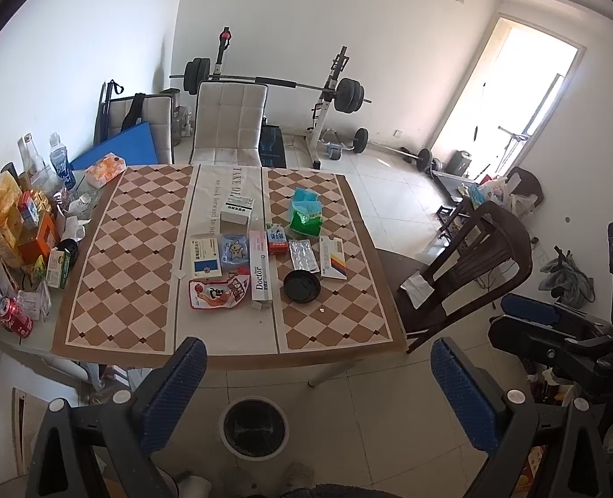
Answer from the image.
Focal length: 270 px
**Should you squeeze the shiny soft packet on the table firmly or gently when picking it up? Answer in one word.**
Gently

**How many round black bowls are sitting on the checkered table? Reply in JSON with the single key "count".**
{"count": 1}

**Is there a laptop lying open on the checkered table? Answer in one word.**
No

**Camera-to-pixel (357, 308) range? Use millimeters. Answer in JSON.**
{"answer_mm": 672}

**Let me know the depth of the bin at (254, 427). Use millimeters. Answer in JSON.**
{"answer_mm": 932}

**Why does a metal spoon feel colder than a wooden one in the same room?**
Metal conducts heat away from your hand faster than wood does.

